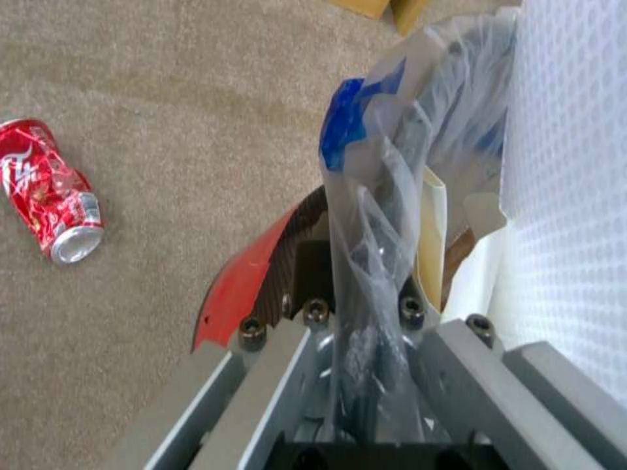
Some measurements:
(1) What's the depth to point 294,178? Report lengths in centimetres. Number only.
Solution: 55.5
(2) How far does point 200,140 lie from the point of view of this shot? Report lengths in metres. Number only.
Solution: 0.500
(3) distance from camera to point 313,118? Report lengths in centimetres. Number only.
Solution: 61.2
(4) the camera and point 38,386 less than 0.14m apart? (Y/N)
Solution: N.
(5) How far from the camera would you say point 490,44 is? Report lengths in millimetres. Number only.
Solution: 131
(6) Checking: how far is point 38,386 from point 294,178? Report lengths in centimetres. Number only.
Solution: 39.2
